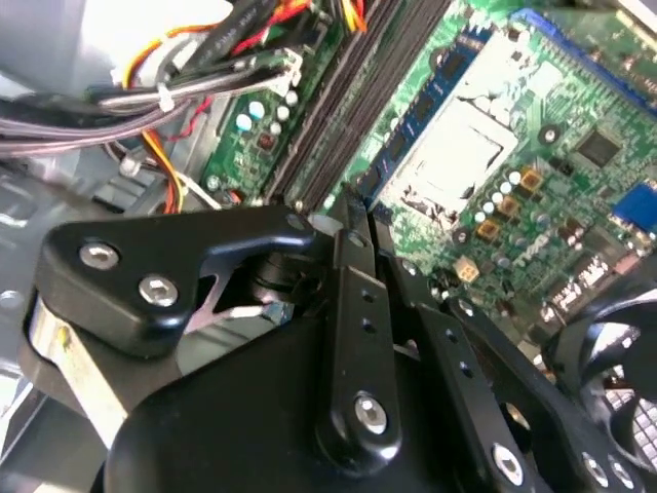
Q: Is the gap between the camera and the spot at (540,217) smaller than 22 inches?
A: yes
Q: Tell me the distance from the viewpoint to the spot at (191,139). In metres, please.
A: 0.227 metres
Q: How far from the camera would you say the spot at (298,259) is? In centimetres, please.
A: 11.0 centimetres
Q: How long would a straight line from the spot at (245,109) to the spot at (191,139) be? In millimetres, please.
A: 40 millimetres
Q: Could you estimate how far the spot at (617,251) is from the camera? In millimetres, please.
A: 236 millimetres
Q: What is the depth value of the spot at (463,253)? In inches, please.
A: 10.3 inches
